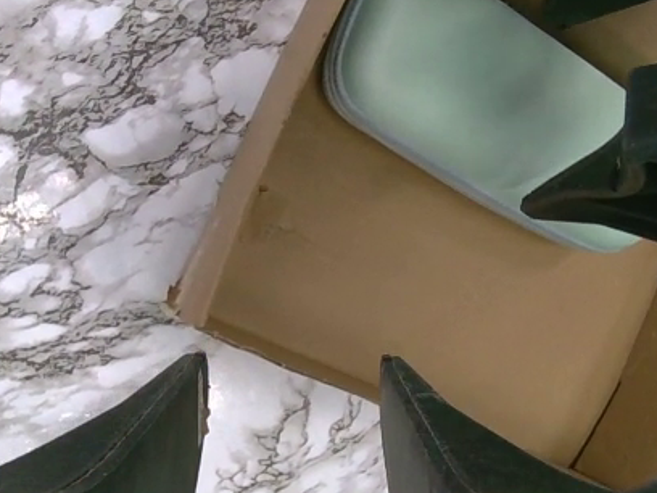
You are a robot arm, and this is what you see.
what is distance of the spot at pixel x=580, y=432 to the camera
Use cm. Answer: That's 36.1 cm.
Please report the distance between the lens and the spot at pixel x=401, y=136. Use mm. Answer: Somewhere near 264 mm.
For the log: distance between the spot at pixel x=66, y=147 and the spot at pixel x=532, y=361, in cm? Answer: Around 25.8 cm.
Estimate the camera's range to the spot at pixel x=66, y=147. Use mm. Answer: Close to 257 mm.
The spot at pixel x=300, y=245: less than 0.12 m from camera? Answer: No
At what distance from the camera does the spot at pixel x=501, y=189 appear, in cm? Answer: Close to 27.9 cm.
